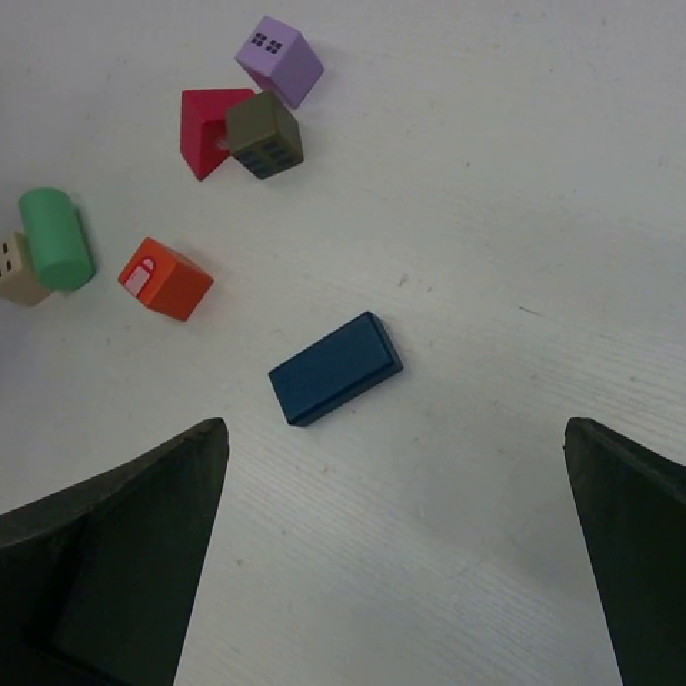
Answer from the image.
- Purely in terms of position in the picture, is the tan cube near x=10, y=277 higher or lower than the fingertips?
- higher
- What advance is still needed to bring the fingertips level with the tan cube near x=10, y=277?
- about 16 cm
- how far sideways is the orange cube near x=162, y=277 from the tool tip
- left 12 cm
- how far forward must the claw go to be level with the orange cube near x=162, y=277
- about 13 cm
